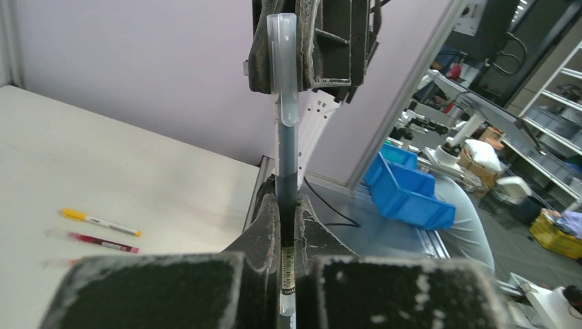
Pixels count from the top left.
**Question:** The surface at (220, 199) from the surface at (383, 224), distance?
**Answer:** Around 0.471 m

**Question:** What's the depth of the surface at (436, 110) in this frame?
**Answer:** Around 0.945 m

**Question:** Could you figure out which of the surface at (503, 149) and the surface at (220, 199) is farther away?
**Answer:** The surface at (503, 149)

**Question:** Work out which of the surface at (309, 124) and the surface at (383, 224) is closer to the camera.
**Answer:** The surface at (309, 124)

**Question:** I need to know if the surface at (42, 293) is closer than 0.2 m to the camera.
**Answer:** No

